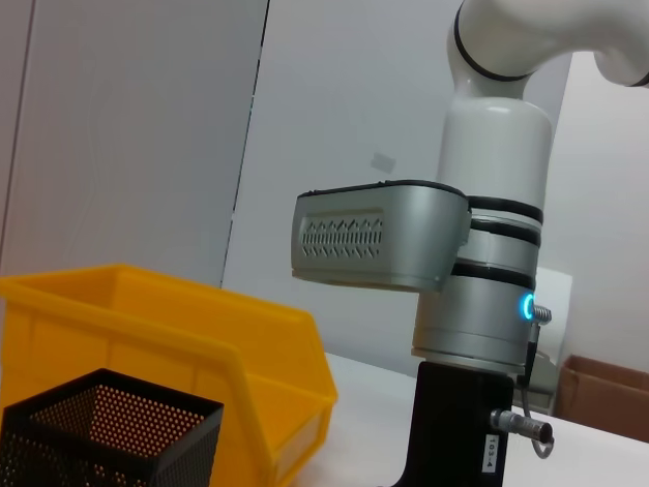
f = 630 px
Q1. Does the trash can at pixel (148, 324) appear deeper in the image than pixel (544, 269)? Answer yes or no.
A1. no

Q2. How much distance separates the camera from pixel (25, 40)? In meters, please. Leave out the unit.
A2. 0.491

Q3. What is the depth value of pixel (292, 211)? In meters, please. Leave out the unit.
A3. 0.866

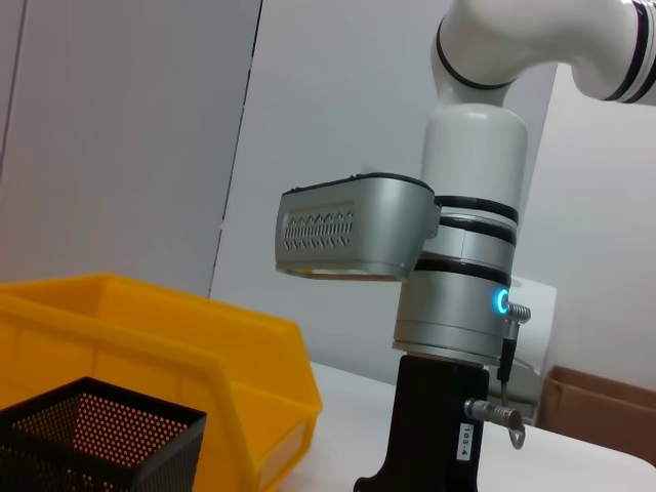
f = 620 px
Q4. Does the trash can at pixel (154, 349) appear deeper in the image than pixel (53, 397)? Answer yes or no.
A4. yes

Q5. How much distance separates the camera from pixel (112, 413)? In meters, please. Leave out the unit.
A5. 0.326

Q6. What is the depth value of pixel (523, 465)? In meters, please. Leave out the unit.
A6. 0.625

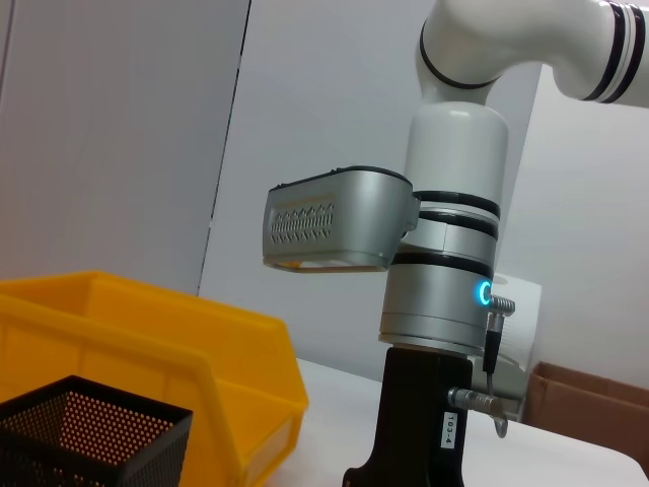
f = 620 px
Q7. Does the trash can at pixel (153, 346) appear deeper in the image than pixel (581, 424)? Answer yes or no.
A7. no

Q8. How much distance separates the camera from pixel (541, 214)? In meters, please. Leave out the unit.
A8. 2.661

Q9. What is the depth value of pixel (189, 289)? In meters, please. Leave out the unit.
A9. 0.867

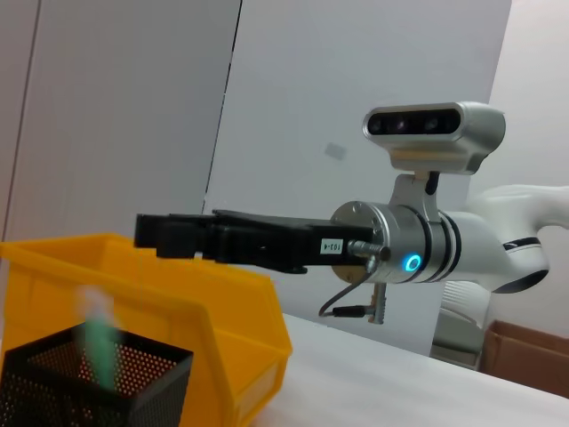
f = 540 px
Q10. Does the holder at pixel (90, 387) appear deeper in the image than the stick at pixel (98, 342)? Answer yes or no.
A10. no

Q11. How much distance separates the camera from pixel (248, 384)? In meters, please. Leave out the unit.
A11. 0.408

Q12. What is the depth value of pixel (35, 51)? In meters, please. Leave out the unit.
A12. 0.503

